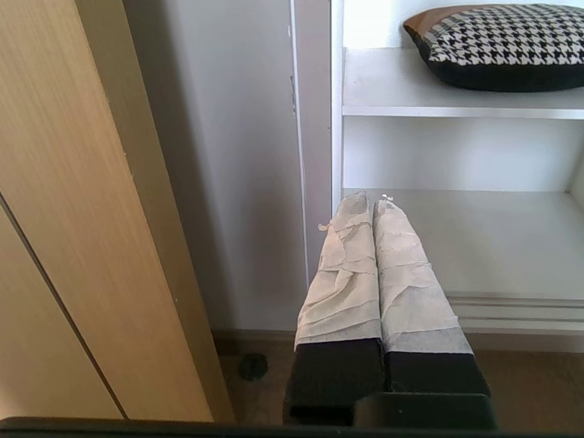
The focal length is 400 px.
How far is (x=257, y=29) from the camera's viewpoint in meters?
0.54

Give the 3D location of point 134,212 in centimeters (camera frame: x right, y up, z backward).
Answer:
(-12.4, 0.6, -32.8)

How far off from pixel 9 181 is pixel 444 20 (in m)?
0.78

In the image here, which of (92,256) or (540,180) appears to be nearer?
(92,256)

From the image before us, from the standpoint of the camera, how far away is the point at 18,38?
0.27 m

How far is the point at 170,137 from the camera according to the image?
63.5cm

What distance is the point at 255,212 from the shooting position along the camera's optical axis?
694 mm

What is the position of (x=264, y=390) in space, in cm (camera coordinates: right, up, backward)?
(-5.6, -35.1, -82.0)

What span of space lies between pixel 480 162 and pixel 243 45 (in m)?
0.93

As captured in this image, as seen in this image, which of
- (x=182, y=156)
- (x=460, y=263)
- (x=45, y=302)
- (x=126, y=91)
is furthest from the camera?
(x=460, y=263)

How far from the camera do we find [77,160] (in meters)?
0.32

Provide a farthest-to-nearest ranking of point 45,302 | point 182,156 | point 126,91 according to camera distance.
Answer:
point 182,156
point 45,302
point 126,91

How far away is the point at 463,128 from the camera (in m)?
1.14

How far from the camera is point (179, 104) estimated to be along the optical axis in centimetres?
59.7

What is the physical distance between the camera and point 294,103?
0.58 m

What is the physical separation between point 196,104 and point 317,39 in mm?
198

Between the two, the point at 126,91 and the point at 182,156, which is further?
the point at 182,156

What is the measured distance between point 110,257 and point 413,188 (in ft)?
3.55

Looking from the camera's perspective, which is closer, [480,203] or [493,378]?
[493,378]

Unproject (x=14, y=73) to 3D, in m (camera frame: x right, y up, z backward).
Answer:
(-0.187, 0.099, -0.290)

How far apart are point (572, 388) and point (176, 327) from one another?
32.13 inches

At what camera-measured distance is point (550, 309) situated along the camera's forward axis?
2.743ft

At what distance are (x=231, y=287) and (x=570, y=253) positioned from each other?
0.88 m
